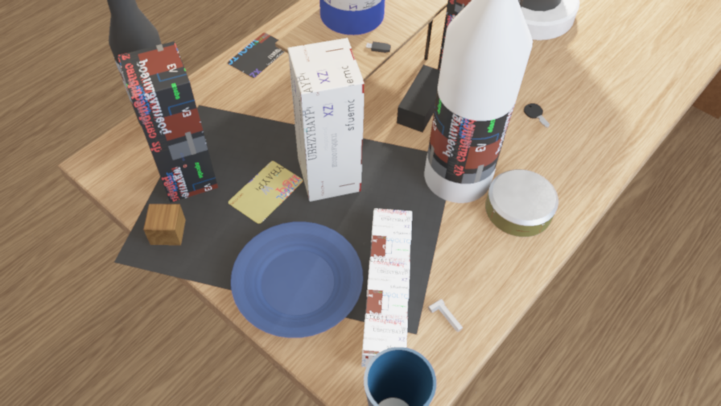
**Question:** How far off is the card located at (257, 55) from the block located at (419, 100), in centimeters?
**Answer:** approximately 26.5 cm

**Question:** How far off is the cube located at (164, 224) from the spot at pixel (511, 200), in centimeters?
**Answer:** approximately 41.5 cm

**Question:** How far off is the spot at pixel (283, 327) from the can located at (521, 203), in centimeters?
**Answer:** approximately 32.1 cm

